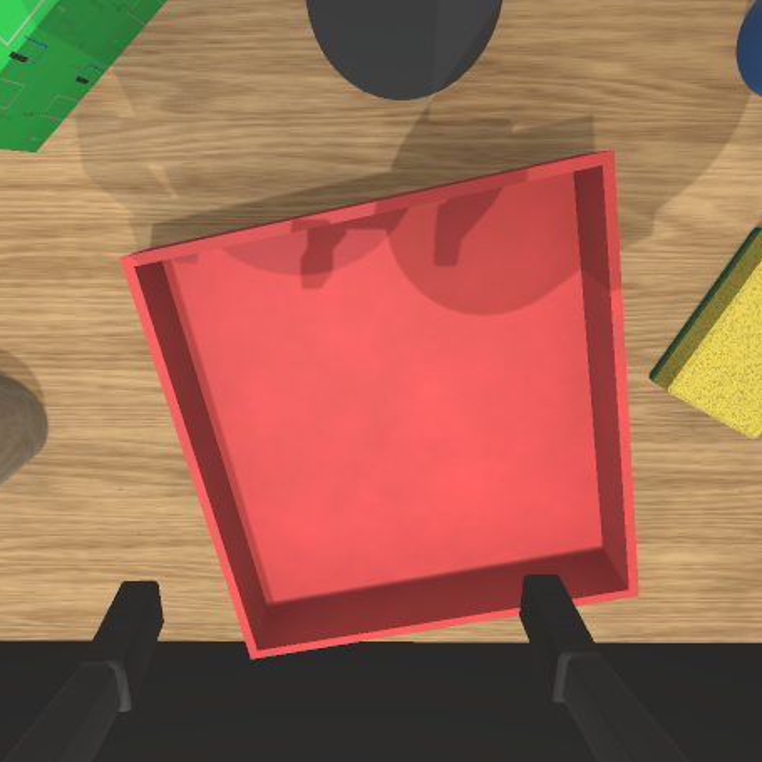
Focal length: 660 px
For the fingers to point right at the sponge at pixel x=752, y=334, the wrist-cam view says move up.
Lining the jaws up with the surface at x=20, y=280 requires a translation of 16.0 cm left and 4.1 cm up.
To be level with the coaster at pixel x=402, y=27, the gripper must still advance 20.4 cm.
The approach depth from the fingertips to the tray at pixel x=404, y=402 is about 20.1 cm.
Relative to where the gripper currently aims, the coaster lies 2.9 cm right and 14.9 cm up.
